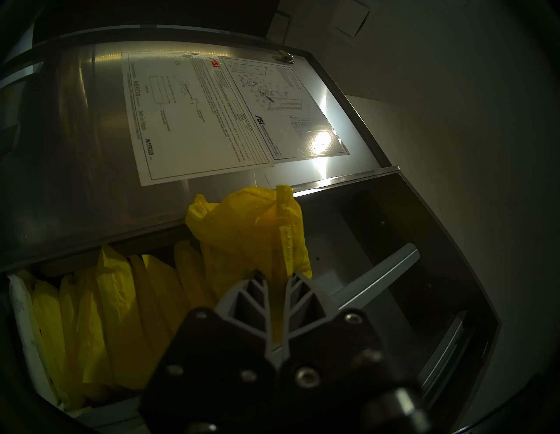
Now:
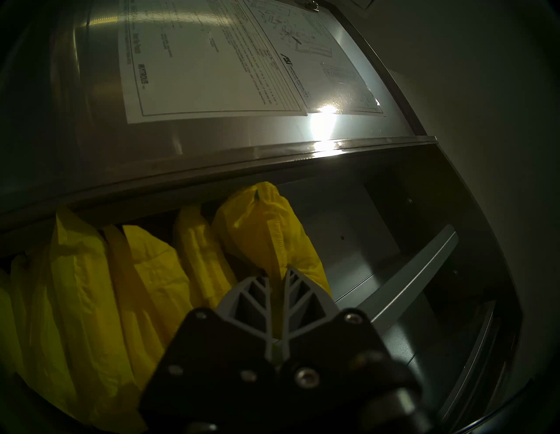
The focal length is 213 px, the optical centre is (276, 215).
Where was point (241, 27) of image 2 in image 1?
[223, 96]
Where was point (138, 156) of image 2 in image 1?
[150, 208]
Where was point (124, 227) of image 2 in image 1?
[143, 255]
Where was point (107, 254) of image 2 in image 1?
[132, 272]
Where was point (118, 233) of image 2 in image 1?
[139, 260]
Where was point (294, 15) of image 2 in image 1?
[270, 73]
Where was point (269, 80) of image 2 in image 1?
[244, 141]
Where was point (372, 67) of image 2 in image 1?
[341, 108]
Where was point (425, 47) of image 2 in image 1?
[410, 69]
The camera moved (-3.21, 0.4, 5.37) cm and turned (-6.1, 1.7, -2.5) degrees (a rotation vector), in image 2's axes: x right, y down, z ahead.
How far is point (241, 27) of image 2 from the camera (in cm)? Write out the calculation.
Same point in image 1: (223, 96)
Lens distortion: too large to triangulate
Depth ≈ 18.0 cm
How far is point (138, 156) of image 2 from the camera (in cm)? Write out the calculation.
Same point in image 1: (150, 208)
Lens distortion: too large to triangulate
Depth ≈ 10.3 cm
